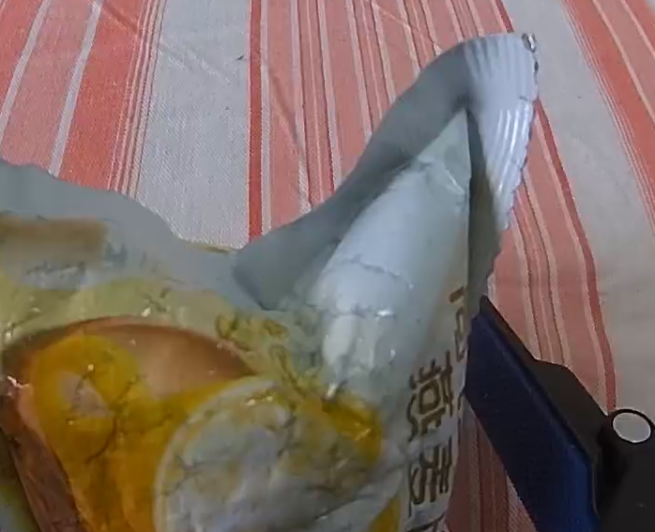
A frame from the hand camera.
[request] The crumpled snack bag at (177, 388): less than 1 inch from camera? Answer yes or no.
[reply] No.
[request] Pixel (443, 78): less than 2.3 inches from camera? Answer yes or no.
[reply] No.
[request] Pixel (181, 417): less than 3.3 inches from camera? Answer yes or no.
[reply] Yes.
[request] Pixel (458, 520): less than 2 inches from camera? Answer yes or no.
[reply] No.
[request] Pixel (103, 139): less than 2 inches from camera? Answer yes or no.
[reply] No.
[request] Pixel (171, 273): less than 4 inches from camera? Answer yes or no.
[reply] Yes.
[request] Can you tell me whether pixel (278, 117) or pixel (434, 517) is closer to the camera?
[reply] Pixel (434, 517).
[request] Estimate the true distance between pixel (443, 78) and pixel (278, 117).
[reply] Approx. 2.6 inches.
